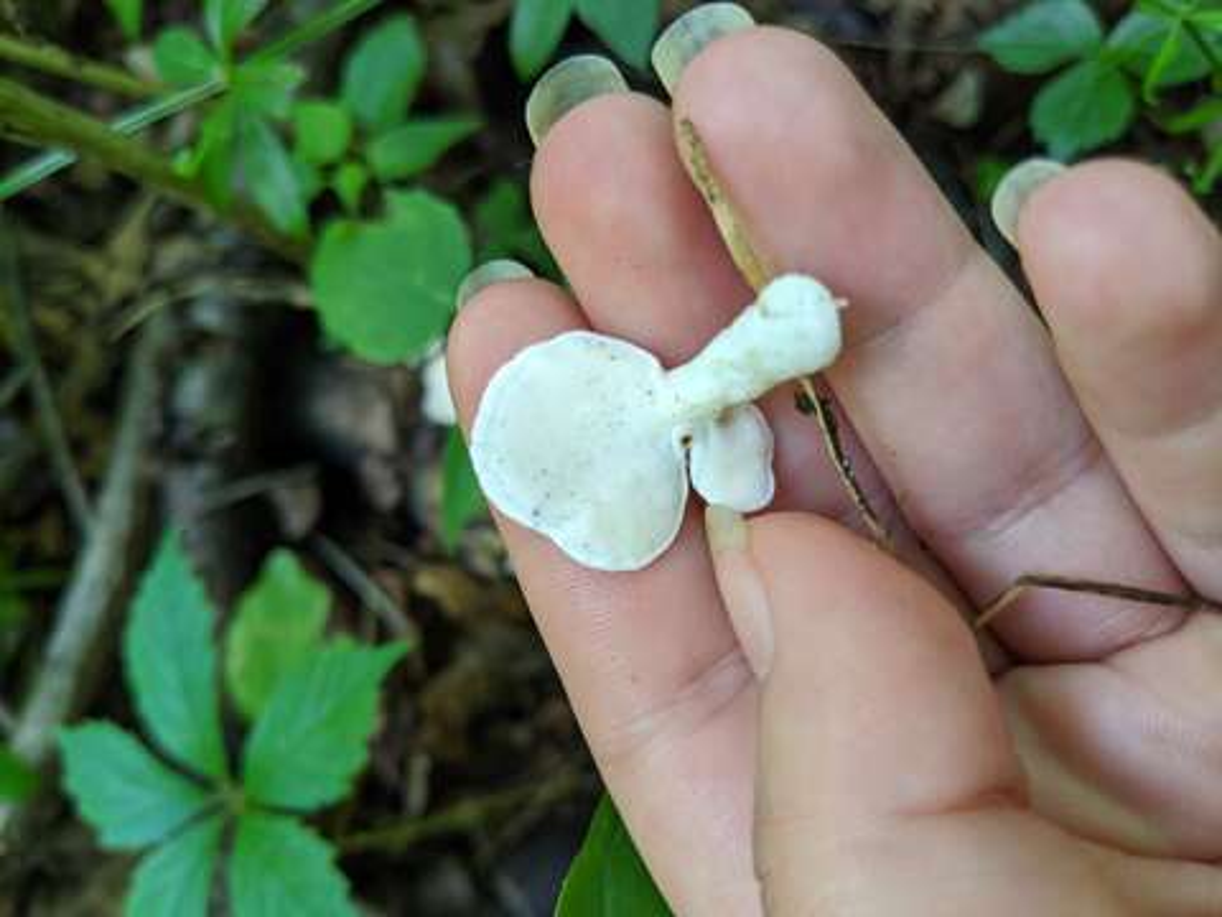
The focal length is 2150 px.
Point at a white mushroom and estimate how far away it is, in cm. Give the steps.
Position in the image: (642, 426)
Opposite edges: (490, 497), (838, 337)
Apparent size = √((838 - 490)² + (497 - 337)²) = 383 px
Real size ≈ 3.9 cm
Distance = focal length × real size / apparent size = 2150 × 3.9 / 383 = 21.9 cm
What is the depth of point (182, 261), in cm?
29.8
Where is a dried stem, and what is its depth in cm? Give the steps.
Position in the image: (757, 281)
Opposite edges: (681, 123), (884, 546)
Apparent size = √((884 - 681)² + (546 - 123)²) = 469 px
Real size ≈ 4.6 cm
Distance = focal length × real size / apparent size = 2150 × 4.6 / 469 = 21.1 cm
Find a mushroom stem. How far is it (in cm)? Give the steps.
Position in the image: (759, 350)
Opposite edges: (675, 408), (833, 299)
Apparent size = √((833 - 675)² + (408 - 299)²) = 192 px
Real size ≈ 1.8 cm
Distance = focal length × real size / apparent size = 2150 × 1.8 / 192 = 20.2 cm
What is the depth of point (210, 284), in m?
0.292
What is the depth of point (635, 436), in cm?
22.4
